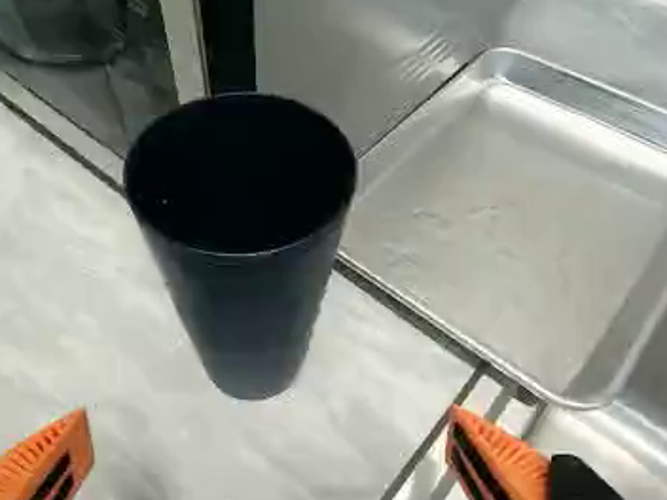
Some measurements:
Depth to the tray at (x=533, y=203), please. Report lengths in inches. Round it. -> 16in.
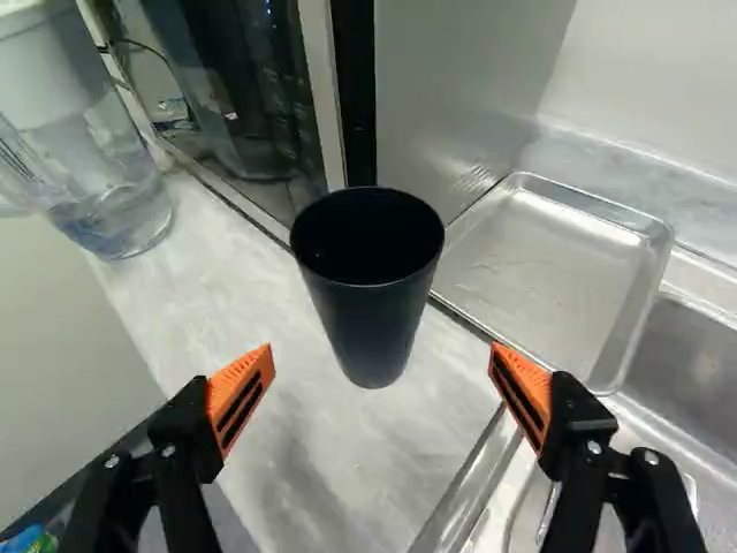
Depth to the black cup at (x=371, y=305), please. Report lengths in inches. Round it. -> 6in.
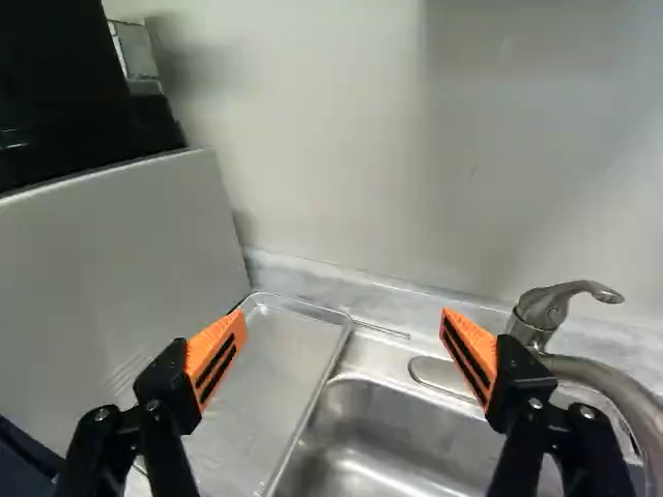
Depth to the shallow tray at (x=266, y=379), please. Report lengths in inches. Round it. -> 16in.
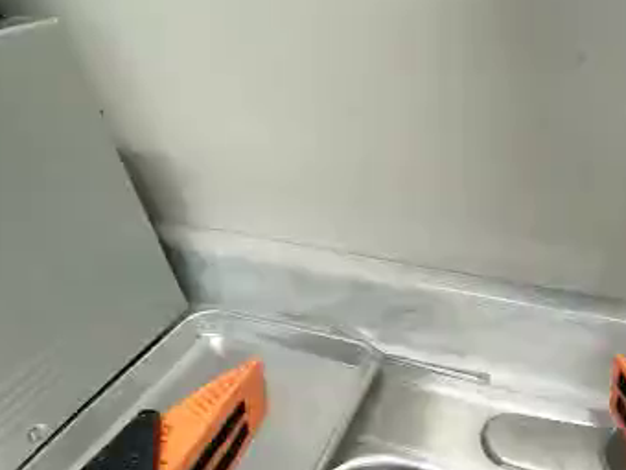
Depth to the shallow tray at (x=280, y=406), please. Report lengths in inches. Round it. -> 17in.
